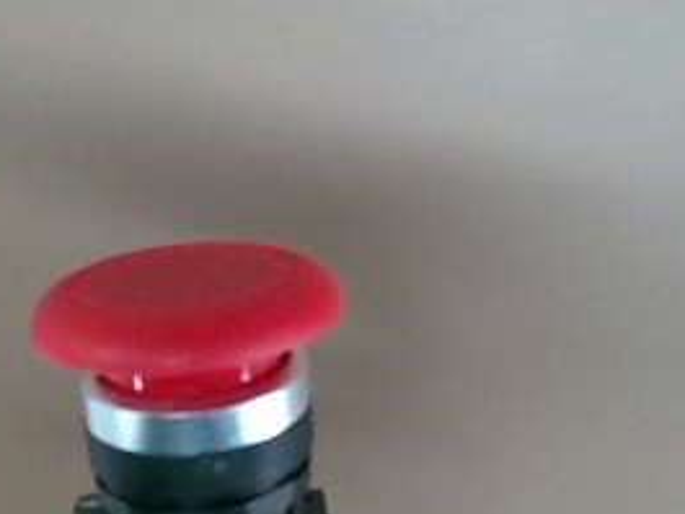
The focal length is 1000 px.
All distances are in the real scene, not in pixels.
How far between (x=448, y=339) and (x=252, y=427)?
24.0 centimetres

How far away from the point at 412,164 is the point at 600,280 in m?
0.077

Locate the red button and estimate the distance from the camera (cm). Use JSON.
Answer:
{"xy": [189, 308], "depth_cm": 12.8}

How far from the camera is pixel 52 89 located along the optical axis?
0.359 m

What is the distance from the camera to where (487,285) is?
0.358 meters

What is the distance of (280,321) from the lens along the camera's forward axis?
13.0cm

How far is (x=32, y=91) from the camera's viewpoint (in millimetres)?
360

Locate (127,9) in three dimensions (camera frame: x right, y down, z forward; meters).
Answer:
(-0.076, -0.087, 0.351)

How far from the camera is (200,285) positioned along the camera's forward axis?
0.135m

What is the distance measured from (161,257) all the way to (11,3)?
0.807 ft

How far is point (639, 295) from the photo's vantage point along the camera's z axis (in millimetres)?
353

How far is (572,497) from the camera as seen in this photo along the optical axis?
14.53 inches

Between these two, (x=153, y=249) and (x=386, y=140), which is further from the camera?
(x=386, y=140)

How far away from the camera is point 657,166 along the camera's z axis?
0.344 meters

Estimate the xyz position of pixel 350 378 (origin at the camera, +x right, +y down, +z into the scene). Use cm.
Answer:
(0.3, 4.5, 36.9)

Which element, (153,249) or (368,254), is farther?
(368,254)

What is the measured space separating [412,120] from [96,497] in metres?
0.236
